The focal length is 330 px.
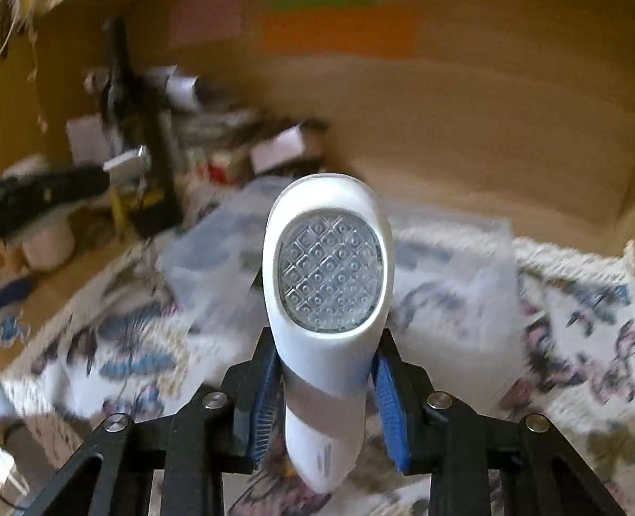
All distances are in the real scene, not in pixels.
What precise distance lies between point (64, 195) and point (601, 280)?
480mm

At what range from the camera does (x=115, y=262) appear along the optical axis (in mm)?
359

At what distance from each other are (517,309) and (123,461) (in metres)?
0.209

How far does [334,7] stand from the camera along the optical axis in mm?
321

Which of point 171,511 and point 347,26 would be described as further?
point 347,26

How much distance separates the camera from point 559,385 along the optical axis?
0.659 ft

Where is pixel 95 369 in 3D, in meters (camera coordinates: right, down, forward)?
(-0.192, 0.096, 0.228)

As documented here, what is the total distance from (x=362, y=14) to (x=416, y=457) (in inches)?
16.66

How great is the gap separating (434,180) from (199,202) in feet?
1.028

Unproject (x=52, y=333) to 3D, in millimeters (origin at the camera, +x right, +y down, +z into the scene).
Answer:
(-279, 79, 257)

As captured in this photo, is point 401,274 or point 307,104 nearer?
point 401,274

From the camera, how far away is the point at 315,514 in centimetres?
15.0

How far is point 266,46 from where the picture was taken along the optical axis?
1.253 feet

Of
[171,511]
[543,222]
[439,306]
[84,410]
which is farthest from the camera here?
[543,222]

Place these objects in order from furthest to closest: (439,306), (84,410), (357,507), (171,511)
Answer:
(439,306), (84,410), (357,507), (171,511)

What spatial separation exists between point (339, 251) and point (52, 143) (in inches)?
19.40

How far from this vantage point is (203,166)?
39.4 cm

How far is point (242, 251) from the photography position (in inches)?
14.06

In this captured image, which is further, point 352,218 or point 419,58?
point 419,58

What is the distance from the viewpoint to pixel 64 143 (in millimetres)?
361

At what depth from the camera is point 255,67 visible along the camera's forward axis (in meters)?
0.406

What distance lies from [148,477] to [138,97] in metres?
0.383

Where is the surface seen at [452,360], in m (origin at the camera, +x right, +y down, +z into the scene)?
(0.106, 0.081, 0.237)
